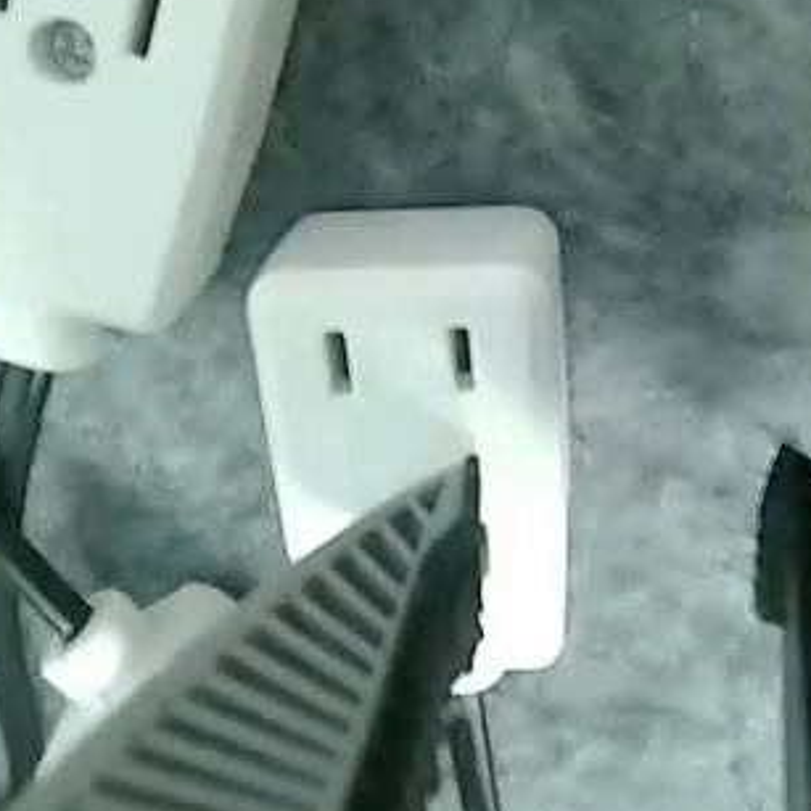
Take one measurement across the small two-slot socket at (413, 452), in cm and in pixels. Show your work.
Physical size ≈ 3.2 cm
Opposite edges: (270, 460), (568, 444)
Size in the image = √((568 - 270)² + (460 - 444)²) = 298 px
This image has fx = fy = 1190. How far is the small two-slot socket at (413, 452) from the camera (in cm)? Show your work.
Depth = focal length × physical size / size in the image = 1190 × 3.2 / 298 = 12.8 cm
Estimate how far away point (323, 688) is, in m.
0.09
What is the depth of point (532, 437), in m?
0.13
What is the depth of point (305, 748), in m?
0.09
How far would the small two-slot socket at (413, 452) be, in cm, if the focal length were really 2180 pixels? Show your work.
Depth = focal length × physical size / size in the image = 2180 × 3.2 / 298 = 23.4 cm
